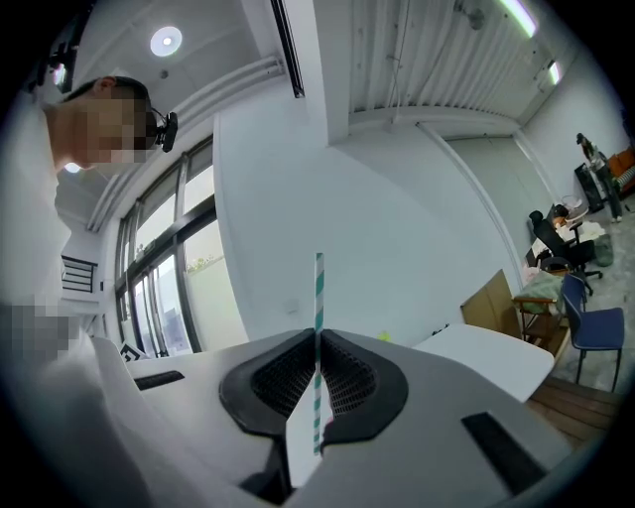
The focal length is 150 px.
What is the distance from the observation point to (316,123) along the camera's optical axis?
1142 millimetres

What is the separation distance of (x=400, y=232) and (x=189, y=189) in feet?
9.170

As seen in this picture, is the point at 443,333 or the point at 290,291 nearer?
the point at 443,333

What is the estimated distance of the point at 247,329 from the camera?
913 mm

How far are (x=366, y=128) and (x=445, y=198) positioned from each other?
96.5 centimetres

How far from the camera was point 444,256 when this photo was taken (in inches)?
34.42

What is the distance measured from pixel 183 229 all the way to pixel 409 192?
243.0 cm

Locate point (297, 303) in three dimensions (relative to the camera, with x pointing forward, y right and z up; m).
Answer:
(0.926, -0.139, -0.307)

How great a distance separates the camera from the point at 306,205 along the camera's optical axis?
1059mm

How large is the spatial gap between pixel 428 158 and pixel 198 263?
2605mm

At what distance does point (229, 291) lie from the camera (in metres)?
1.300

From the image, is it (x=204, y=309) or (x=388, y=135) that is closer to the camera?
(x=388, y=135)

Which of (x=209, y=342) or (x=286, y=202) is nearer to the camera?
(x=286, y=202)

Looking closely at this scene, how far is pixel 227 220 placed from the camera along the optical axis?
1117 mm

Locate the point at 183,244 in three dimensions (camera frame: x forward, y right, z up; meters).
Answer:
(1.537, -1.744, 0.135)

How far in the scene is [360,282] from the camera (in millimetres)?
909

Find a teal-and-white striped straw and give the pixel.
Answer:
(318, 327)

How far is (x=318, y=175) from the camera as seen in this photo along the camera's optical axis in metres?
1.107
